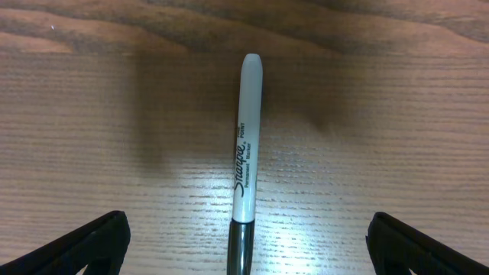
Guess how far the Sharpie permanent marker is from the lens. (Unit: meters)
0.136
